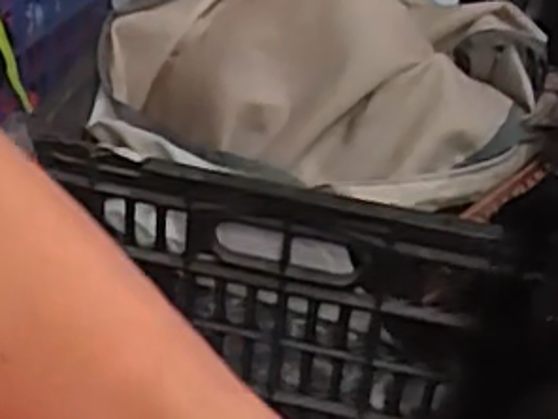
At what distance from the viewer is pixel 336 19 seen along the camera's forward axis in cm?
68.1

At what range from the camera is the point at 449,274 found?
0.625m

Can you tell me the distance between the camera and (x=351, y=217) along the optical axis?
2.012 feet

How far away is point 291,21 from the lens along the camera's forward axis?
686mm

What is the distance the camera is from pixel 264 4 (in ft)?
2.260

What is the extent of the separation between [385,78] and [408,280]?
0.434 feet

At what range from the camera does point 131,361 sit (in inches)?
9.89

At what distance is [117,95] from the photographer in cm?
71.7

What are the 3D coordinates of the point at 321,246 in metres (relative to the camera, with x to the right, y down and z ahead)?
(0.026, 0.022, 0.638)

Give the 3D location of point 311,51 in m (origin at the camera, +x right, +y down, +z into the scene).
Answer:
(0.022, -0.102, 0.685)

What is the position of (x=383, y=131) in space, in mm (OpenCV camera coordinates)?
(67, -50, 677)

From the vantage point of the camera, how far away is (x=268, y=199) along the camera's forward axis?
61.8 centimetres

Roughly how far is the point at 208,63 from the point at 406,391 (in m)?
0.254

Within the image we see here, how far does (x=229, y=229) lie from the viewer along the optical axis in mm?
646

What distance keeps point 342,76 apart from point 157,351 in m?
0.448
